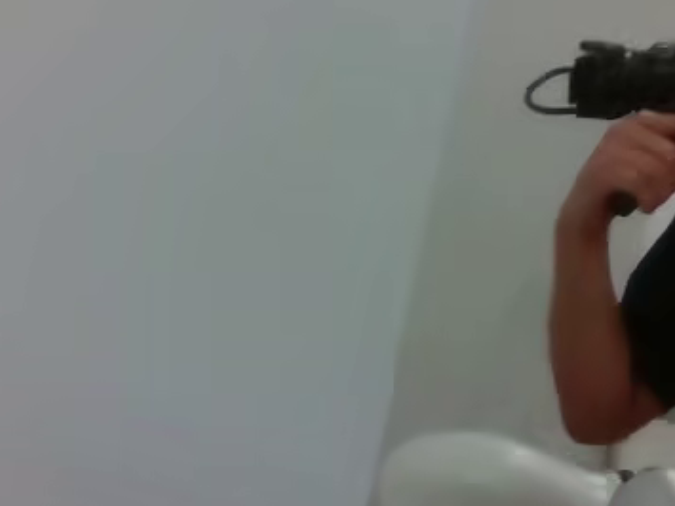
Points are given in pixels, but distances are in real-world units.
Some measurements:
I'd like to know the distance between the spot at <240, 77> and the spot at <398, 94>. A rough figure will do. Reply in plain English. The actual distance between the spot at <240, 77> and the spot at <398, 94> is close to 116 mm.
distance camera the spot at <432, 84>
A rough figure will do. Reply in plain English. The photo places the spot at <432, 84> at a depth of 852 mm.
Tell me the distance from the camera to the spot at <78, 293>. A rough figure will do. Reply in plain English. The camera is separated from the spot at <78, 293> by 804 mm.
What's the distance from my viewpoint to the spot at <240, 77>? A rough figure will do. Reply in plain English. Along the camera's viewing axis, the spot at <240, 77> is 835 mm out.
